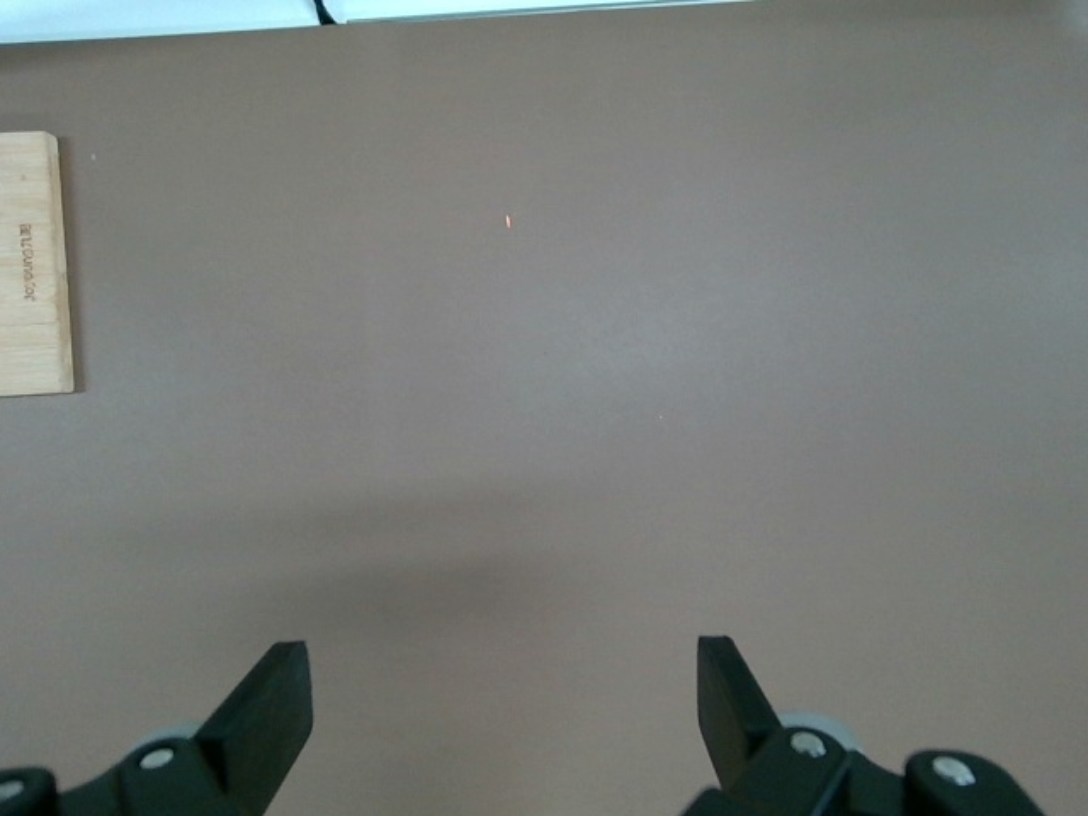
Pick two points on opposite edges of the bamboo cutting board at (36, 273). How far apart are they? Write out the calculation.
Physical size: about 24.0 cm
Opposite edges: (36, 133), (36, 393)
Size in the image = 393 - 133 = 260 px
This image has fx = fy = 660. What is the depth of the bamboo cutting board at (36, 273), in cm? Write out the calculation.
Distance from the camera = focal length * physical size / size in the image = 660 * 24.0 / 260 = 60.9 cm
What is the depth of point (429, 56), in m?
0.61
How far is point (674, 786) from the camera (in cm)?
62.5
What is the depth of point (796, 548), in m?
0.62
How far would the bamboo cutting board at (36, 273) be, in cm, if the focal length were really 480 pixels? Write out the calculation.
Distance from the camera = focal length * physical size / size in the image = 480 * 24.0 / 260 = 44.3 cm
